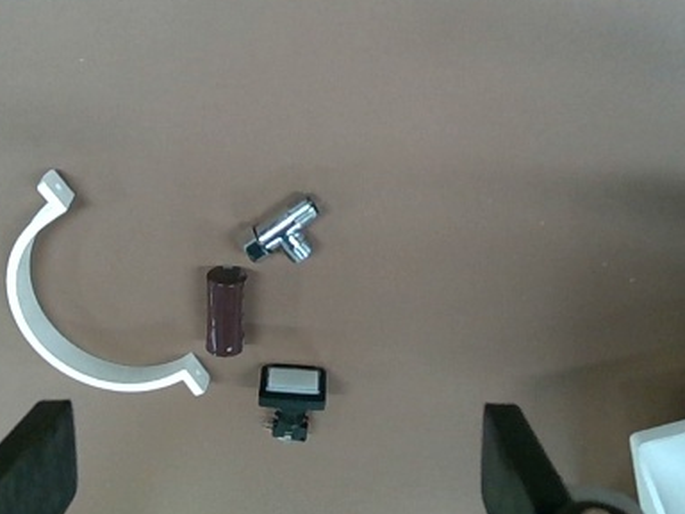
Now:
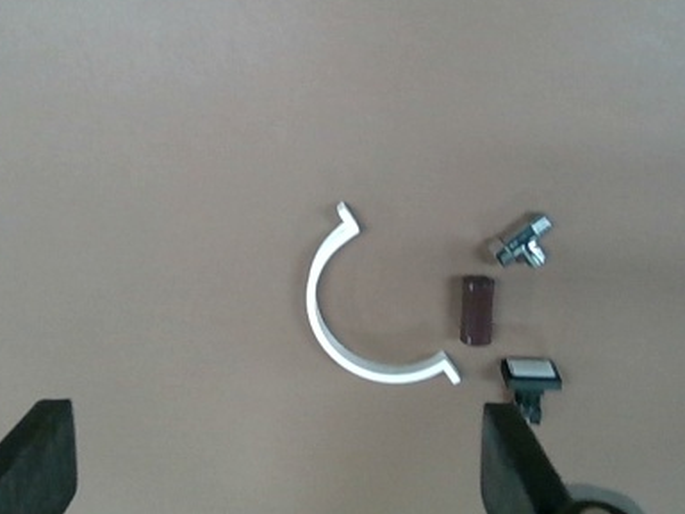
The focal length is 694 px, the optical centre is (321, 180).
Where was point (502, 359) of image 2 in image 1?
[263, 366]
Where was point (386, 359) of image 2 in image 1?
[118, 361]
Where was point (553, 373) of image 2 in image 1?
[318, 389]
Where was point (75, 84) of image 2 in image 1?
out of view
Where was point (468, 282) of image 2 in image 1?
[211, 279]
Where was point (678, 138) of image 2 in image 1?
[491, 109]
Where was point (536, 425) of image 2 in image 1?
[303, 440]
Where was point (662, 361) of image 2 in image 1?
[456, 376]
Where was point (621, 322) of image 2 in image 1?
[409, 329]
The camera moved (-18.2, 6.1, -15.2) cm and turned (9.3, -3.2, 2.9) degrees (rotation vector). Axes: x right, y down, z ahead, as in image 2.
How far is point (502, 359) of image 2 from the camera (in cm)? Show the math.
In image 1: (263, 366)
Lens distortion: small
With the camera's turn undone = (263, 366) rotated by (-9.3, 3.2, -2.9) degrees = (313, 495)
Shift in x = 313 - 502 = -189 px
Pixels from centre = 313 - 321 = -8 px
Depth = (focal length · move right - pixels from centre · move ahead) / shift = (694 · (-18.2) - (-8) · (-15.2)) / (-189) = (-12630.8 - 121.6) / (-189) = -12752.4 / (-189) = 67.5 cm
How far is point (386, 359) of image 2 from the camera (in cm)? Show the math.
In image 1: (118, 361)
Lens distortion: small
With the camera's turn undone = (118, 361) rotated by (-9.3, 3.2, -2.9) degrees = (162, 494)
Shift in x = 162 - 386 = -224 px
Pixels from centre = 162 - 321 = -159 px
Depth = (focal length · move right - pixels from centre · move ahead) / shift = (694 · (-18.2) - (-159) · (-15.2)) / (-224) = (-12630.8 - 2416.8) / (-224) = -15047.6 / (-224) = 67.2 cm
